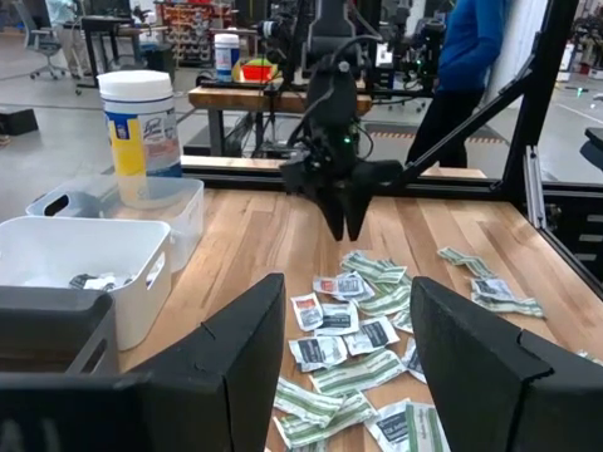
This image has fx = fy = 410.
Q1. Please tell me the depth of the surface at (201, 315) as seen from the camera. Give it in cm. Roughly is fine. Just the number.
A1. 46

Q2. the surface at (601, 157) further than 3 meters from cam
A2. No

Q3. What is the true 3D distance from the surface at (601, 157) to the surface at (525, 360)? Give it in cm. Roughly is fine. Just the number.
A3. 269

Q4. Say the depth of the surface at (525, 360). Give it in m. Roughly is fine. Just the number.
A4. 0.06

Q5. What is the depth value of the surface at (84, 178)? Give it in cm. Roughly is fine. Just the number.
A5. 63

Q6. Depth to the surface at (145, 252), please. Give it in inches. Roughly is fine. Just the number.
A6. 20

